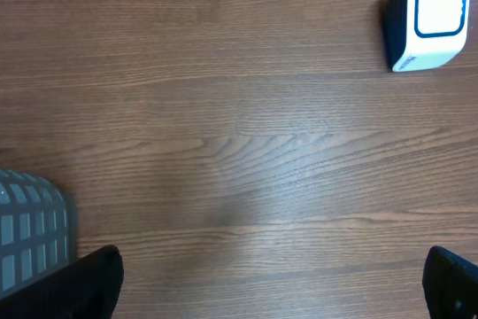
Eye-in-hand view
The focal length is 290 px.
Query: Does the grey basket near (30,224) lie on the left-hand or right-hand side of the gripper?
Result: Left.
Query: 10cm forward along the gripper axis — would that still leave it short of the grey basket?
Result: Yes.
